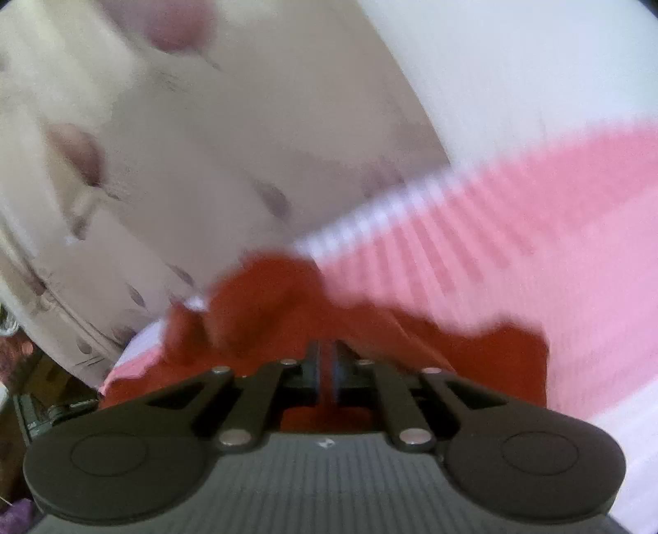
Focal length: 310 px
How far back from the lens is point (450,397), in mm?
About 71 millimetres
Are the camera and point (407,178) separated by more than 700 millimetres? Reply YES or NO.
NO
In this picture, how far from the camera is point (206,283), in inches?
About 20.9 inches
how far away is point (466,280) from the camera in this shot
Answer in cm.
About 23.2 centimetres
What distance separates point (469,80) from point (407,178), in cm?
About 14.5 centimetres
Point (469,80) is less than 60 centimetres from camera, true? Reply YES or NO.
YES
